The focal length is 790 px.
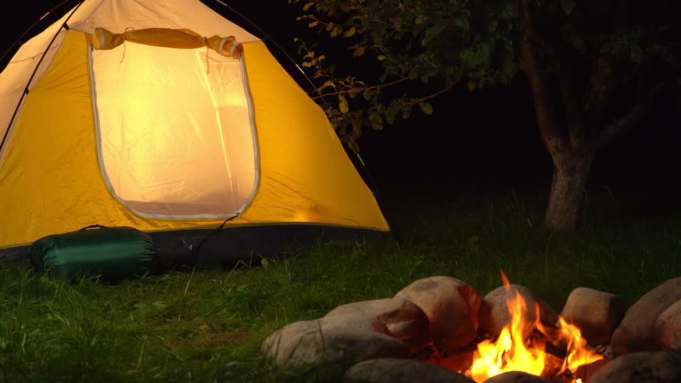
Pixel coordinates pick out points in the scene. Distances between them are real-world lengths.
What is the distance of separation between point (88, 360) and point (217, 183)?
9.20 feet

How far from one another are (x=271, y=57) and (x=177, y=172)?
3.30 ft

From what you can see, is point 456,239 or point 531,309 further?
point 456,239

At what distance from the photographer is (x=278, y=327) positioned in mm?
3270

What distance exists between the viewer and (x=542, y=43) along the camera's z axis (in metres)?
5.48

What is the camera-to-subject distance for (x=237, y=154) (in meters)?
5.38

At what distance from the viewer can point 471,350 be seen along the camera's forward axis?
315 centimetres

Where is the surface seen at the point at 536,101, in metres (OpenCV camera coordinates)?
(1.39, -0.64, 5.60)

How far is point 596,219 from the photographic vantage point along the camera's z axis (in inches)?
237

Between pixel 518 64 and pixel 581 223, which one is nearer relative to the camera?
pixel 518 64

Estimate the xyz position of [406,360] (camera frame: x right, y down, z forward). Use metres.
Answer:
(0.20, 0.51, 2.37)

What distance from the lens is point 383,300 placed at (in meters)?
3.09

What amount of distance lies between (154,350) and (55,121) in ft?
7.68

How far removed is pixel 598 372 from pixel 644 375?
135mm

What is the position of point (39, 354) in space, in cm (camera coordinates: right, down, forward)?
(-109, 59, 286)

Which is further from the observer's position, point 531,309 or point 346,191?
point 346,191

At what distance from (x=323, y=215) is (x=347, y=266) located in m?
0.70

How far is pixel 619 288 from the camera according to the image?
12.9 feet

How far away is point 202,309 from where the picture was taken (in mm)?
3758

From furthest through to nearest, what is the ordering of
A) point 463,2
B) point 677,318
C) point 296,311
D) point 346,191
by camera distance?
point 346,191 → point 463,2 → point 296,311 → point 677,318

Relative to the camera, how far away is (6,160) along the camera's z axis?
15.3 ft

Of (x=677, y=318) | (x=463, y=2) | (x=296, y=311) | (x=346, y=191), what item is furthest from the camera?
(x=346, y=191)

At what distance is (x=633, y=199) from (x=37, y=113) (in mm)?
5215
